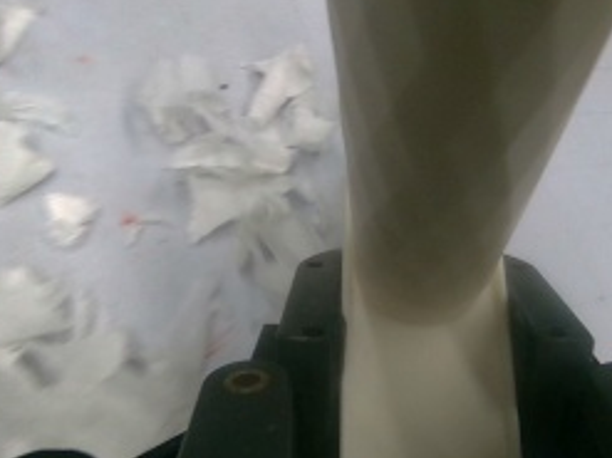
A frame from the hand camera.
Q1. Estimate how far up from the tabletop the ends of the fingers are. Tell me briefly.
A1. I'd estimate 5.0 centimetres.

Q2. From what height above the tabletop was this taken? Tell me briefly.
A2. It's 14.3 centimetres up.

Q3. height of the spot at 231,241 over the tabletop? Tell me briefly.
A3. Its height is 0.0 centimetres.

